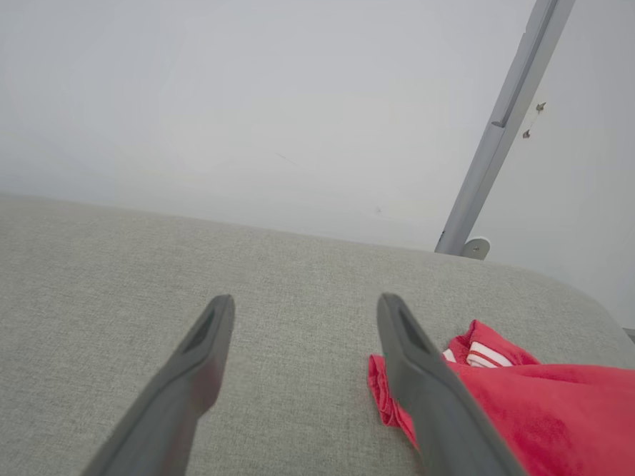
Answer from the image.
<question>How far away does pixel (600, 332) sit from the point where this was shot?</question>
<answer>346 millimeters.</answer>
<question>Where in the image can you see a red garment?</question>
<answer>(555, 416)</answer>
